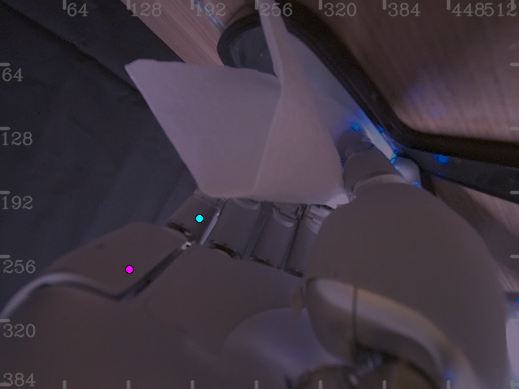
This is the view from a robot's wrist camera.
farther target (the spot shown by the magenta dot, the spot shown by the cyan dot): The spot shown by the cyan dot.
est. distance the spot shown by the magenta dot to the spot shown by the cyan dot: 3.7 centimeters.
